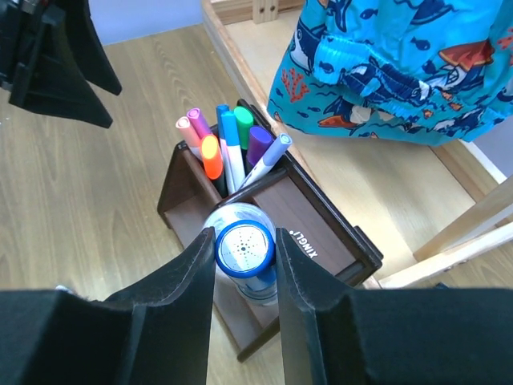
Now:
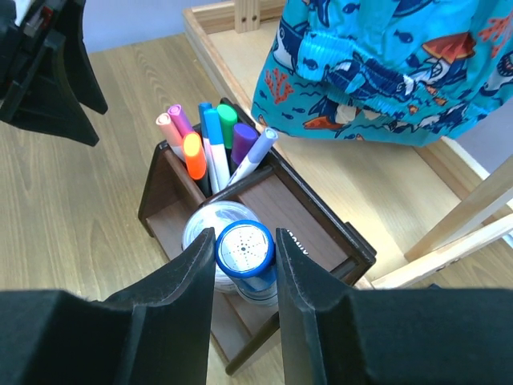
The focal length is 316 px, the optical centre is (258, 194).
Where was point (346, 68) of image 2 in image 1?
[362, 72]
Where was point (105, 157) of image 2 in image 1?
[125, 149]
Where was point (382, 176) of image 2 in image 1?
[395, 174]
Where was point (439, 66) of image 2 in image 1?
[456, 72]
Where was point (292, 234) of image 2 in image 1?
[302, 235]
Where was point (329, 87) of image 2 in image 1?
[345, 88]
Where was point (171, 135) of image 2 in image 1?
[190, 137]
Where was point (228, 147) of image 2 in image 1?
[243, 148]
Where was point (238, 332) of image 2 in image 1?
[249, 323]
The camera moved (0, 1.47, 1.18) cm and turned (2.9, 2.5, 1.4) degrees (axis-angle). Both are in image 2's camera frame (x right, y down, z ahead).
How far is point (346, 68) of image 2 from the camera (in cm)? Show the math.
Match in image 1: (362, 72)
Lens distortion: small
Corrected for the turn = (362, 72) rotated by (-2.9, -2.5, -1.4) degrees = (343, 89)
Disparity in y = 89 - 68 = 21 px
Pixels from centre = 89 - 194 = -105 px
Depth = (focal length × move down - pixels from centre × move ahead) / disparity = (316 × 1.47 - (-105) × 1.18) / 21 = (464.52 - (-123.9)) / 21 = 588.42 / 21 = 28.0 cm
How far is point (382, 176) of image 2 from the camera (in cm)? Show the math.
Match in image 1: (395, 174)
Lens distortion: small
Corrected for the turn = (395, 174) rotated by (-2.9, -2.5, -1.4) degrees = (378, 187)
Disparity in y = 187 - 176 = 11 px
Pixels from centre = 187 - 194 = -7 px
Depth = (focal length × move down - pixels from centre × move ahead) / disparity = (316 × 1.47 - (-7) × 1.18) / 11 = (464.52 - (-8.26)) / 11 = 472.78 / 11 = 43.0 cm
